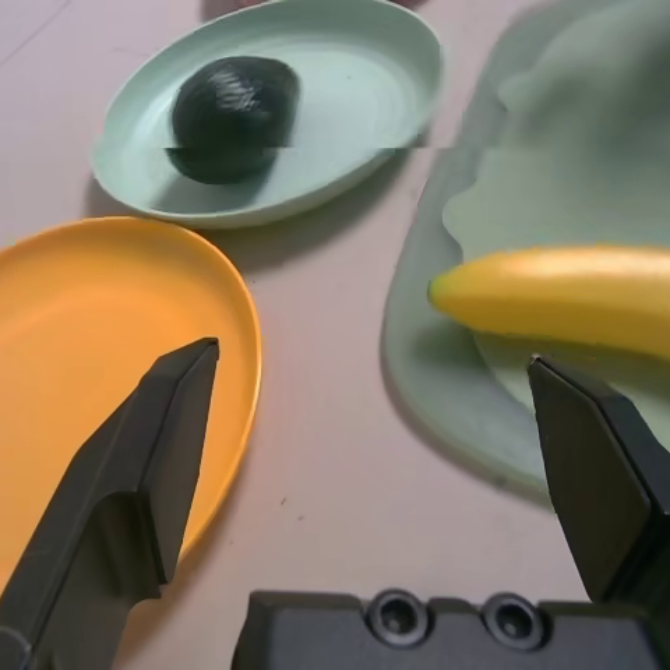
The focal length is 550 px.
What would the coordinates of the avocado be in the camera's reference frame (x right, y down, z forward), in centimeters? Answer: (-4.2, -11.0, 25.9)
